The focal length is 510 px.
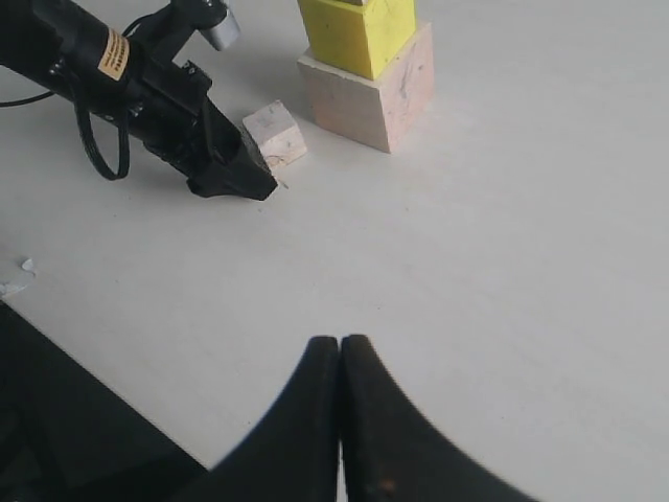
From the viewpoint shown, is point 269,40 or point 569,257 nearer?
point 569,257

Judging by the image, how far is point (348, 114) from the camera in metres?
0.440

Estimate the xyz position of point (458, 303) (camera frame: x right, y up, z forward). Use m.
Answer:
(0.091, -0.052, 0.373)

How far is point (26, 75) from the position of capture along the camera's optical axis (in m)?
0.322

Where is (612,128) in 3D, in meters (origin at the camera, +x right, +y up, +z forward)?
(0.225, 0.083, 0.419)

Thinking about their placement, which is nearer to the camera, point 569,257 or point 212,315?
point 569,257

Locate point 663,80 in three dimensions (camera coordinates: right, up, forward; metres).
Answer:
(0.274, 0.126, 0.432)

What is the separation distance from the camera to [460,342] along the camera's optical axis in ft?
1.177

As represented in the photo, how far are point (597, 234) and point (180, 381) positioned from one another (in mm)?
326

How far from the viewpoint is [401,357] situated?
36.2cm

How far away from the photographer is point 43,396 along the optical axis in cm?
42.1

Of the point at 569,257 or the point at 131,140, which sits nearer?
the point at 569,257

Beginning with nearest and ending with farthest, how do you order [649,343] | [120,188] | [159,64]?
1. [649,343]
2. [159,64]
3. [120,188]

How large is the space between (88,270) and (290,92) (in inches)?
10.00

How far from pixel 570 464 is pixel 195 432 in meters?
0.245

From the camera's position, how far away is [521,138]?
1.421 ft

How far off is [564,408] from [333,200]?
0.232 metres

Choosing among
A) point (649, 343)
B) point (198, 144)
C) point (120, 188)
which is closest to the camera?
point (649, 343)

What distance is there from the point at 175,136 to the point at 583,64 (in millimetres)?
355

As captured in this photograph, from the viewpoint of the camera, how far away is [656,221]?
372 mm

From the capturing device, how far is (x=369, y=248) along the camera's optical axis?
412 mm

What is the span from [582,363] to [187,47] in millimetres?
509

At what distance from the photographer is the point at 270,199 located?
0.459 m
